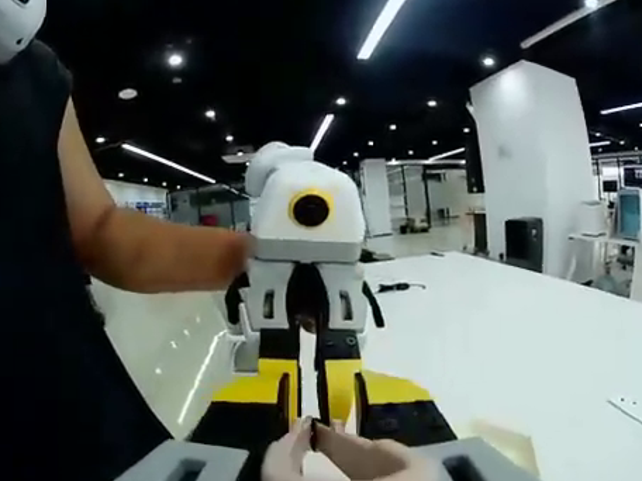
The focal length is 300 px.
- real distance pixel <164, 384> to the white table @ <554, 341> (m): 2.57
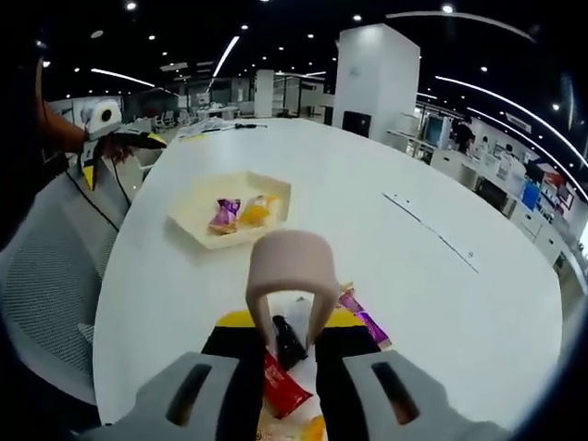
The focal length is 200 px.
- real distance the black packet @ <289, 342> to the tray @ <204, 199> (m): 0.30
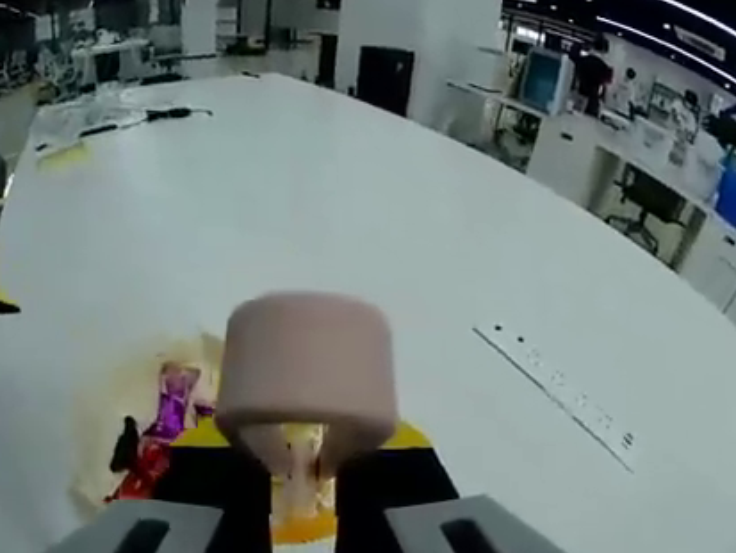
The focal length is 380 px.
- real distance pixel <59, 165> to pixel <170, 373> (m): 0.71
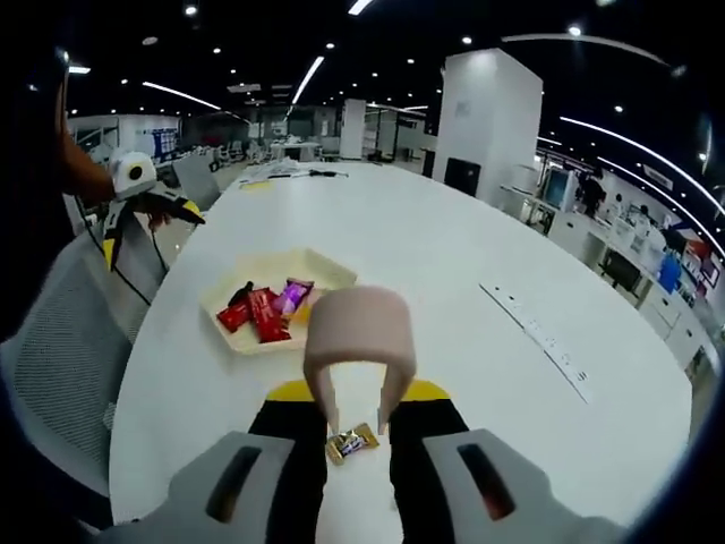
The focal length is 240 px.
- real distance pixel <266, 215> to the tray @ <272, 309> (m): 0.43
